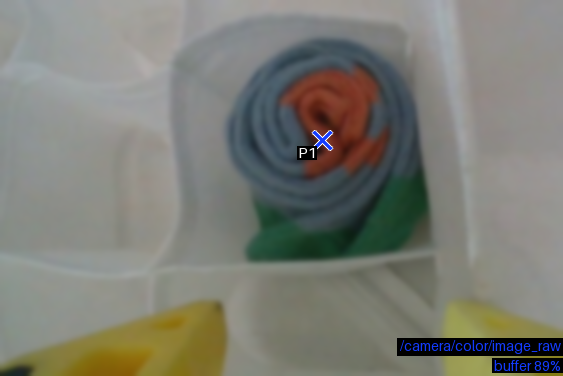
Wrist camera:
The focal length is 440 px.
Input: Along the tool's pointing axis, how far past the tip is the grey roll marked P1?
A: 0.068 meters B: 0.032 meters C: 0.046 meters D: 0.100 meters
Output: C
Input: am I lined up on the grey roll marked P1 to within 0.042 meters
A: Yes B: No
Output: A
